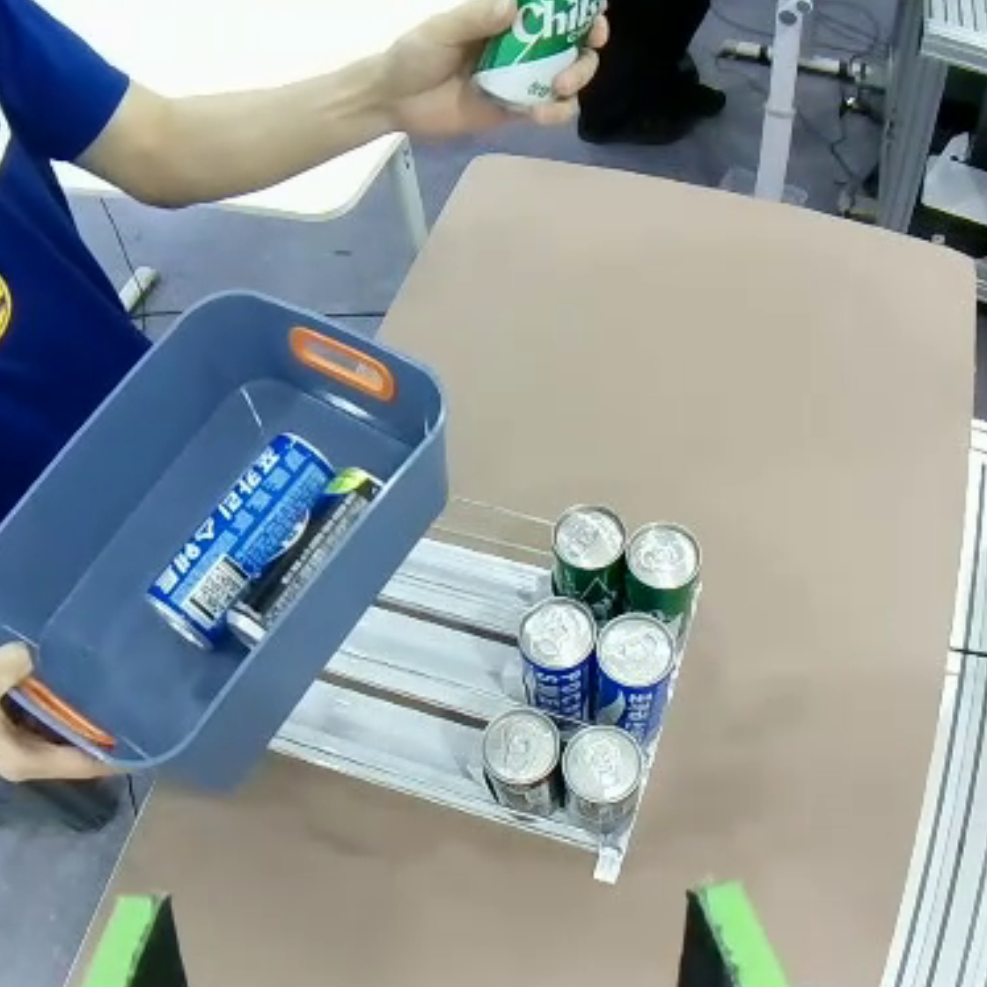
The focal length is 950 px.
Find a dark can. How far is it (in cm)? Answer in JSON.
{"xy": [592, 531], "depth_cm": 64.6}
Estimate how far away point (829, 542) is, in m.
0.772
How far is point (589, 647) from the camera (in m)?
0.607
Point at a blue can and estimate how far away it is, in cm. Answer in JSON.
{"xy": [257, 523], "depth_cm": 57.7}
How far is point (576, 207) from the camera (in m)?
0.985
